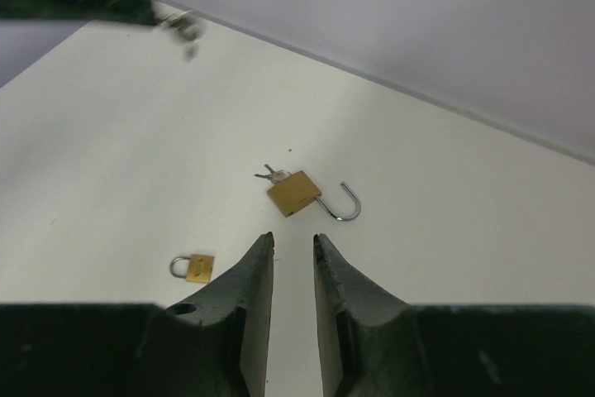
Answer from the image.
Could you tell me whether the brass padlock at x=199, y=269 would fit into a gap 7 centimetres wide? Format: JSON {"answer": true}
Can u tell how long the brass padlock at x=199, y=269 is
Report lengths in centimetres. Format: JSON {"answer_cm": 5.8}
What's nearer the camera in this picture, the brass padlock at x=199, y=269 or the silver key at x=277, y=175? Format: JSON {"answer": "brass padlock"}
